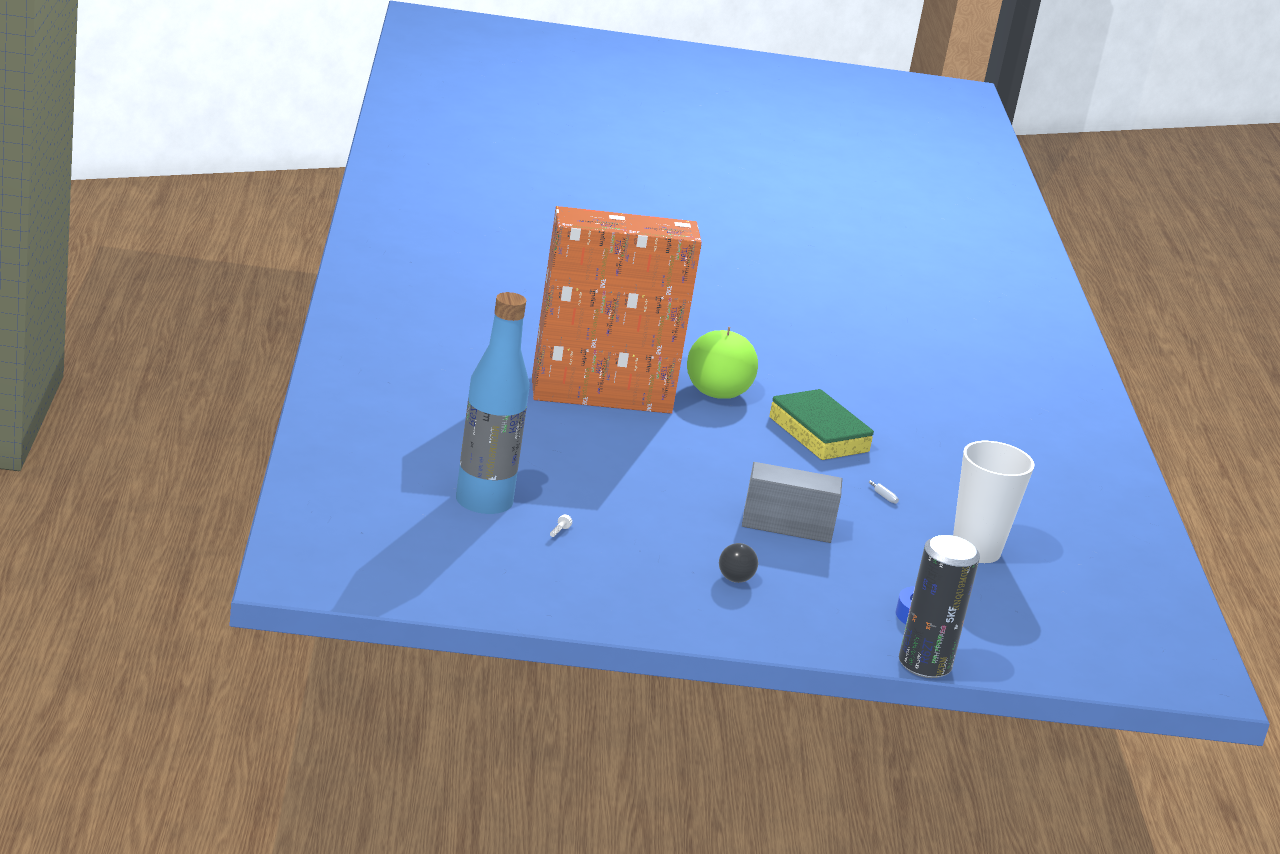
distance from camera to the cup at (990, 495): 2.45 metres
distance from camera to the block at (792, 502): 2.47 metres
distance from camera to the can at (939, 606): 2.24 metres
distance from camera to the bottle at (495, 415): 2.38 metres
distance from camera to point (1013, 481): 2.44 metres
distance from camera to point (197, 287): 4.34 metres
